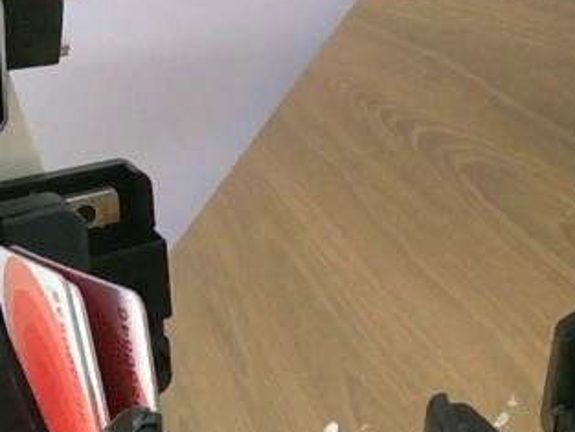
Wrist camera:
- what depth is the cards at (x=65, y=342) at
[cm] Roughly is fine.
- ~11 centimetres
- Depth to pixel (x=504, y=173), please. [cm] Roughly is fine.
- ~42 centimetres
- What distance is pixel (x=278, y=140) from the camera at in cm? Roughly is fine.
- ~67 centimetres
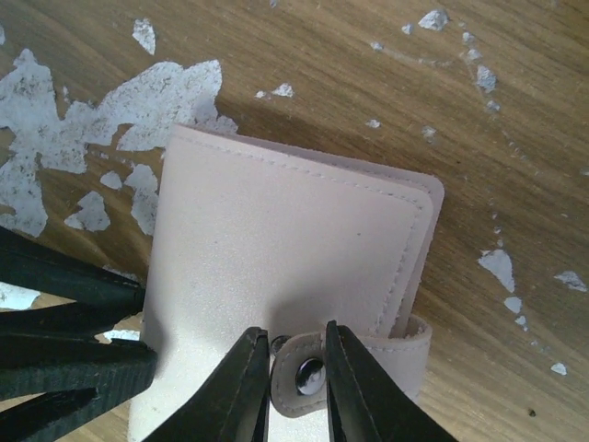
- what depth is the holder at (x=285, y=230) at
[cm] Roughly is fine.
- ~9 centimetres
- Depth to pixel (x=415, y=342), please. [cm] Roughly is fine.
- ~9 centimetres
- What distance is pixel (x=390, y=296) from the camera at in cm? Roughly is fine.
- ~9 centimetres
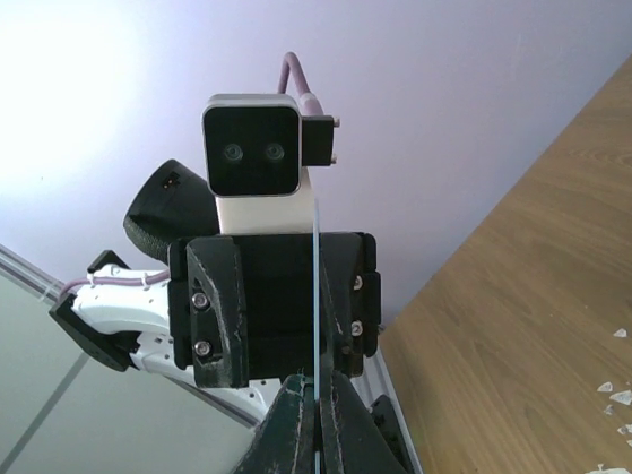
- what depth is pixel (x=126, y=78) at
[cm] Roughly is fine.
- ~68 centimetres
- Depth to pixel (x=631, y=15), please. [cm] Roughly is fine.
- ~68 centimetres
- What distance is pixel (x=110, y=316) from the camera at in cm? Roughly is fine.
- ~44 centimetres
